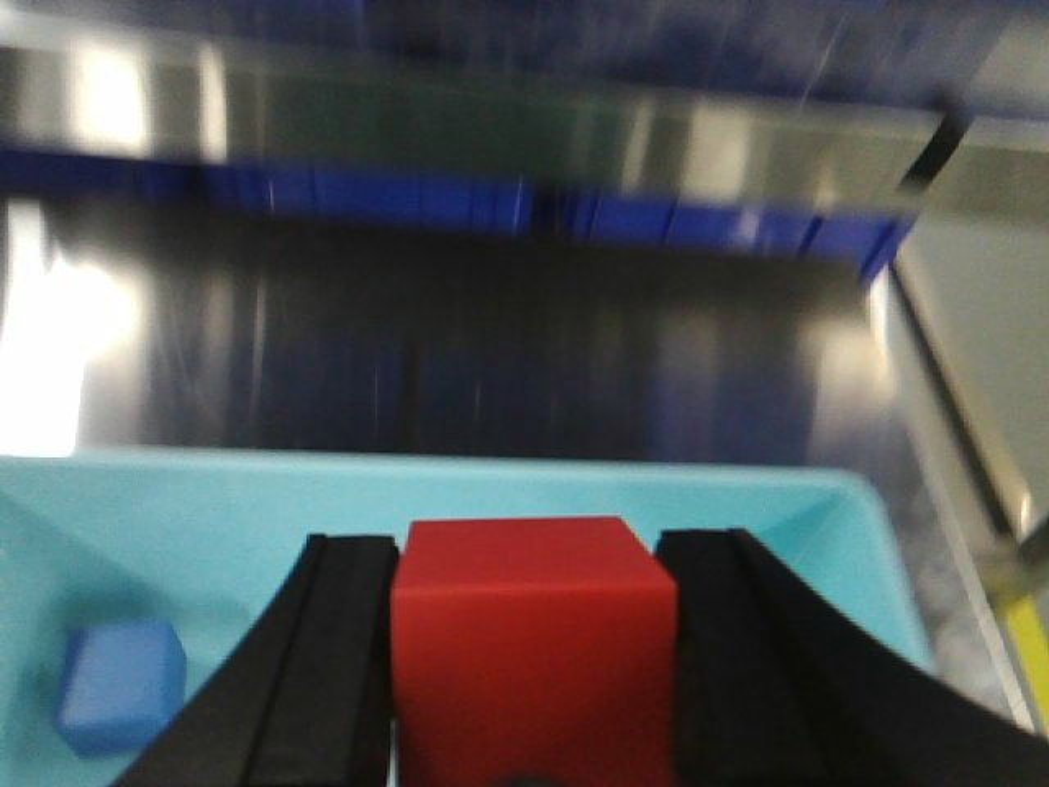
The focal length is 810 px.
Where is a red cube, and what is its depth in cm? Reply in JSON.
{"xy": [536, 623], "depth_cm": 9.4}
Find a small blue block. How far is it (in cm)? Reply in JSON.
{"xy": [122, 689], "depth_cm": 28.7}
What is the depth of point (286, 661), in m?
0.082
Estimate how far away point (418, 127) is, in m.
0.440
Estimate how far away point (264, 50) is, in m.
0.432
